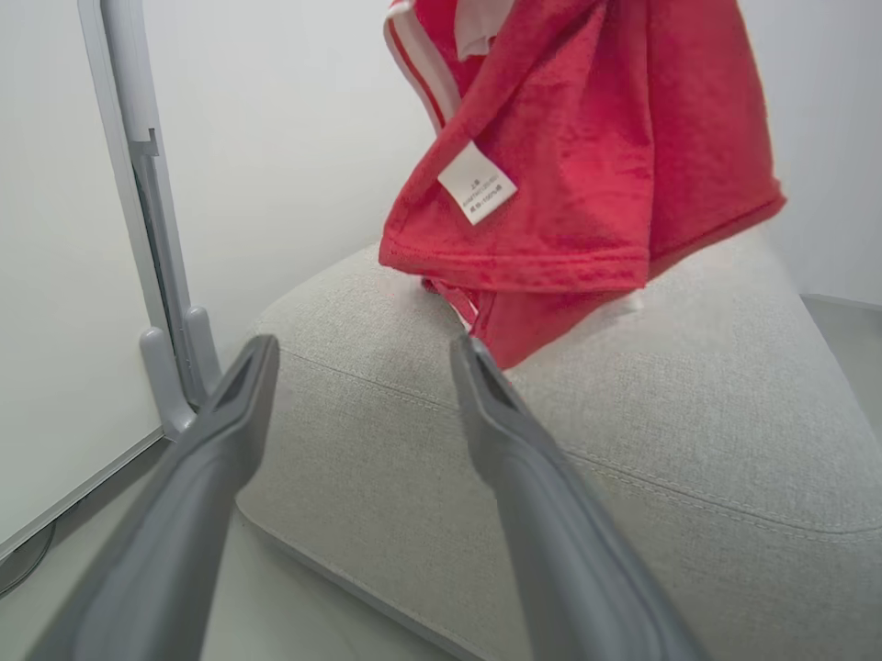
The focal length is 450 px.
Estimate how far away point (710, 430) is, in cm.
29.1
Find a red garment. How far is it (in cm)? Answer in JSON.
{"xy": [605, 104], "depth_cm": 18.0}
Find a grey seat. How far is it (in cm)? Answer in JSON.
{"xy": [687, 396], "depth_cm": 31.5}
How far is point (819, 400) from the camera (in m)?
0.32
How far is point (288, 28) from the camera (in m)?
0.73
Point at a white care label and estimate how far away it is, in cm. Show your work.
Location: (479, 186)
Edges: (452, 162), (496, 207)
Apparent size = sqrt((496 - 452)^2 + (207 - 162)^2) = 63 px
True size: about 2.9 cm
Distance from the camera = focal length * true size / apparent size = 450 * 2.9 / 63 = 20.7 cm
